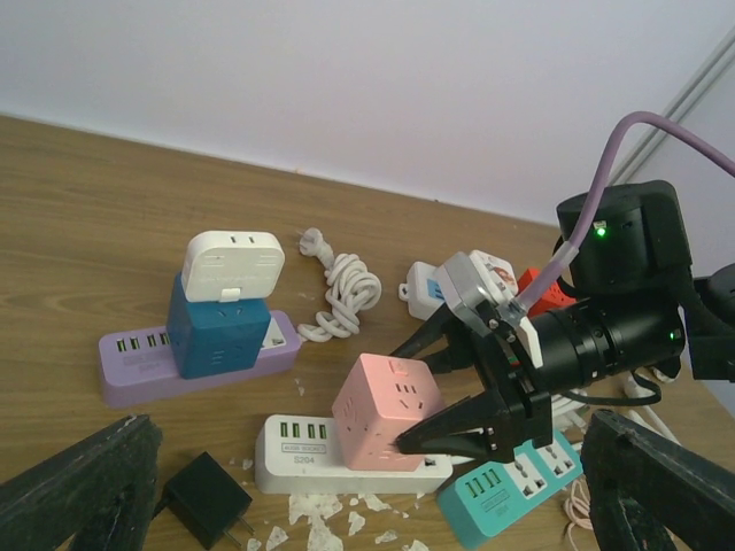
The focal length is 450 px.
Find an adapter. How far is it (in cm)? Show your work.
Position in the image: (231, 266)
Opposite edges: (183, 266), (281, 266)
Size in the image = 281 - 183 = 98 px
Actual size: about 6.6 cm
Distance = focal length * actual size / size in the image = 450 * 6.6 / 98 = 30.3 cm
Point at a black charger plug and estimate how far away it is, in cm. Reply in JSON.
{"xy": [204, 498], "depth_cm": 29.2}
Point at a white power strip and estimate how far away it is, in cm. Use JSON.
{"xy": [296, 448], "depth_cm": 33.6}
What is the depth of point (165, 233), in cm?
48.9
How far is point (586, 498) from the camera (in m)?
0.443
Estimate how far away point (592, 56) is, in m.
0.709
